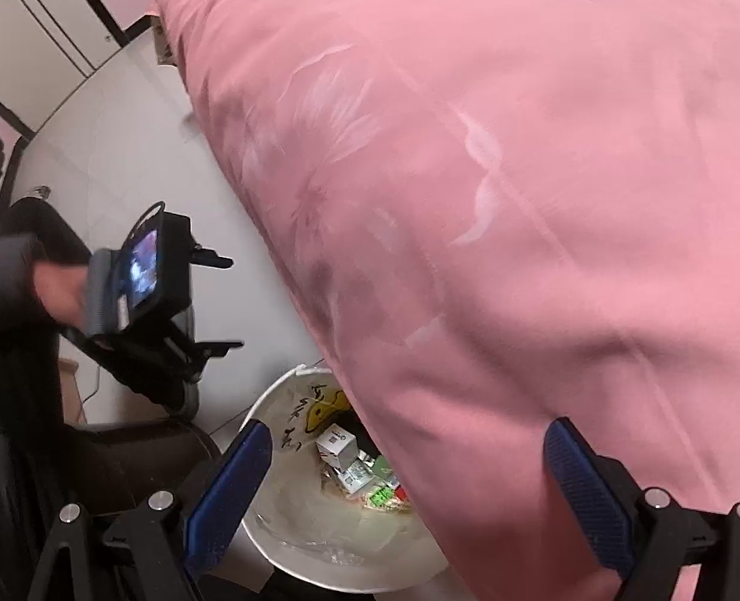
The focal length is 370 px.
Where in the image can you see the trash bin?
[303,566]

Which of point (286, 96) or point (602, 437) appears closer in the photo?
point (602, 437)

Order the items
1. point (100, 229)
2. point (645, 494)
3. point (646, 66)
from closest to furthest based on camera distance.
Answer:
point (645, 494), point (646, 66), point (100, 229)

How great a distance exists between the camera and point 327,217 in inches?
5.35

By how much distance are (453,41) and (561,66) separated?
44 millimetres

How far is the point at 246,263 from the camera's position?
0.738 m

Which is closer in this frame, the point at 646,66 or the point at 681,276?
the point at 681,276

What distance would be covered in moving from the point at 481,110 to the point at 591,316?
0.245 feet

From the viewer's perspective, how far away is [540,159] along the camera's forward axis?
9.8cm

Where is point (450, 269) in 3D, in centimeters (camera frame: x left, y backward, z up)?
(-2.3, -10.3, 0.9)

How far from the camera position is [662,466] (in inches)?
2.71

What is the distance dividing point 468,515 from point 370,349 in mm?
72

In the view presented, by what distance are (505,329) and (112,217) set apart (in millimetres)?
1181

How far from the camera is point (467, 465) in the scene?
10.6cm

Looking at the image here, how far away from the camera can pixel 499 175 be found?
100 mm

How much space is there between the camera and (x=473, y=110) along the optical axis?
0.349 ft

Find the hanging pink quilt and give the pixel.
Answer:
(531, 203)

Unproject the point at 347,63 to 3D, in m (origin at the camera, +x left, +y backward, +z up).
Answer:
(0.012, -0.130, 0.099)

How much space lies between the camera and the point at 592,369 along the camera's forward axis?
83 mm
